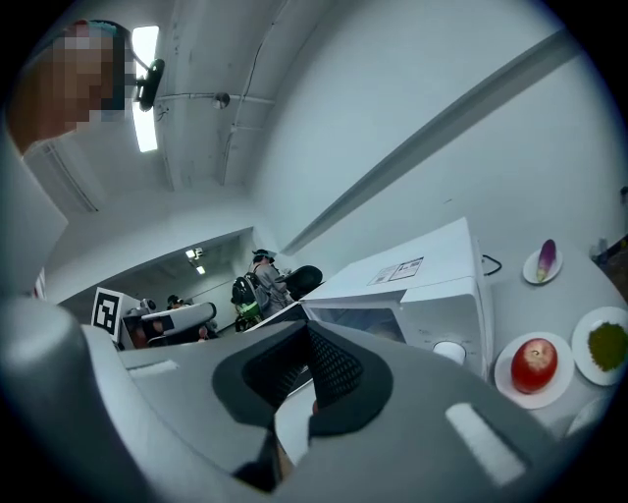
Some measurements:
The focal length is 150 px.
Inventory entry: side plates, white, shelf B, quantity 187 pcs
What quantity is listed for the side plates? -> The listed quantity is 187 pcs.
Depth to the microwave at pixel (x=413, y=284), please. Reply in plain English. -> In camera coordinates, the microwave at pixel (x=413, y=284) has a depth of 0.16 m.
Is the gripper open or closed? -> The gripper looks slightly open, with a narrow gap between its fingers.
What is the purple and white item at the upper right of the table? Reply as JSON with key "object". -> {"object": "eggplant"}
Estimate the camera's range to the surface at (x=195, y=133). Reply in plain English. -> The surface at (x=195, y=133) has a depth from the camera of 1.41 m.
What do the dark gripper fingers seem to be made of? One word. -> Rubber
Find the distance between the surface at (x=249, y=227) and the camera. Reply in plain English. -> Relative to the camera, the surface at (x=249, y=227) sits at a depth of 2.54 m.
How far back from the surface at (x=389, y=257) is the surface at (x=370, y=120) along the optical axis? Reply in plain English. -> The camera's distance to the surface at (x=370, y=120) is greater than its distance to the surface at (x=389, y=257) by 0.53 m.
